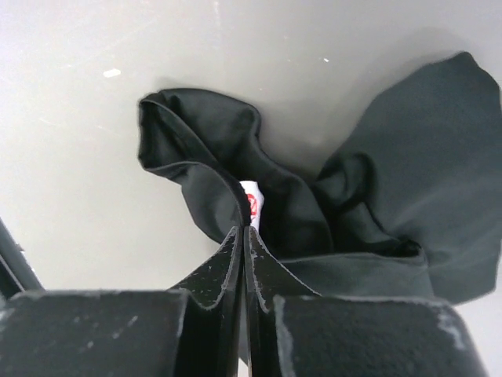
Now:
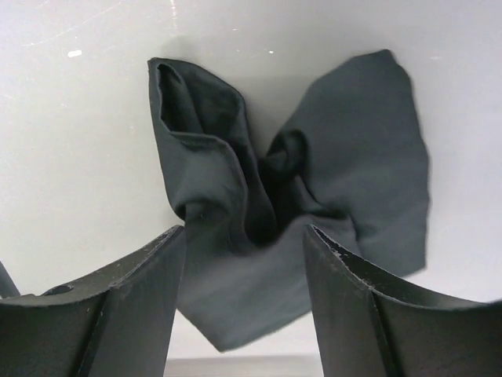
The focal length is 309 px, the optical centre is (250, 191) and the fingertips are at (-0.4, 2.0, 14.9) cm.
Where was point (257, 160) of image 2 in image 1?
[308, 185]
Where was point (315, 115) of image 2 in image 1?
[381, 135]
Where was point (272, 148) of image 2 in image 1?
[324, 172]
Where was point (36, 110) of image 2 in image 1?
[72, 133]
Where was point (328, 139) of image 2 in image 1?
[396, 161]
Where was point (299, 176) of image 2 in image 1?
[363, 203]
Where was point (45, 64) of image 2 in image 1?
[82, 85]
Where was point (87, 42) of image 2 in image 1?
[124, 59]
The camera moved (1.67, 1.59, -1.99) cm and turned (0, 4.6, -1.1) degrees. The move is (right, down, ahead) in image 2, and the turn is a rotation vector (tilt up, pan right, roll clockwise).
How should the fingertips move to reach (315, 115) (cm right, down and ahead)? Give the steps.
Same point in image 1: (381, 135)
Lens distortion: small
With the camera's turn undone = (381, 135) rotated by (0, -4.6, 1.1) degrees = (354, 139)
Disparity in x = 354 - 315 = 39 px
Pixels from centre = 354 - 250 = 104 px
Depth = (focal length * move right - pixels from centre * move ahead) / disparity = (309 * 1.67 - 104 * (-1.99)) / 39 = (516.03 - (-206.96)) / 39 = 722.99 / 39 = 18.5 cm
Right of the camera = (x - centre x) * depth / focal length = (315 - 250) * 18.5 / 309 = 3.9 cm
Down from the camera = (y - centre y) * depth / focal length = (115 - 191) * 18.5 / 309 = -4.6 cm
Offset = (right, down, depth) - fingertips = (3.9, -4.6, 18.5) - (-0.4, 2.0, 14.9) = (4.3, -6.6, 3.6) cm
Between the fingers? no
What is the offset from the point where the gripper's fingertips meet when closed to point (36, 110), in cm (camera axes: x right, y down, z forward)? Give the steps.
Same point in image 1: (72, 133)
Lens distortion: small, but the shift is too small to rely on once the turn is undone
Depth by eye ~ 20.8 cm
Right of the camera ~ -14.7 cm
Down from the camera ~ -5.5 cm
Offset = (right, down, depth) - fingertips = (-14.7, -5.5, 20.8) - (-0.4, 2.0, 14.9) = (-14.3, -7.5, 5.9) cm
Between the fingers? no
